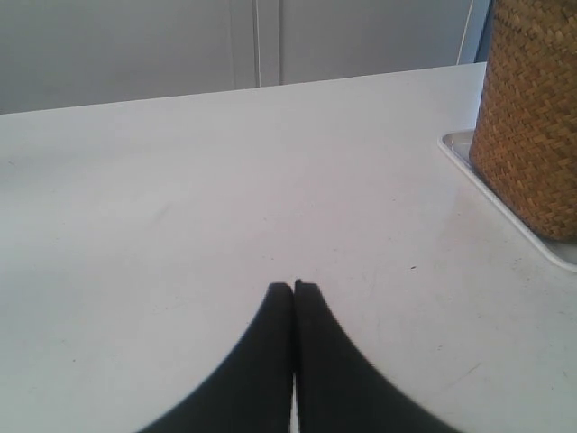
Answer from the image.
Point column 71, row 54 appears at a camera distance of 92.5 centimeters.
Depth-wise, of point column 130, row 109 and point column 125, row 234, the nearer is point column 125, row 234.
Relative to the camera, point column 397, row 188 sits at a depth of 49.7 centimeters.
As for point column 69, row 368 and point column 435, row 71, the farther away is point column 435, row 71.
The estimated distance from point column 513, row 195 to point column 397, row 188 is 11.5 centimeters.
The estimated depth of point column 513, row 195 from the camera is 43.9 centimeters.
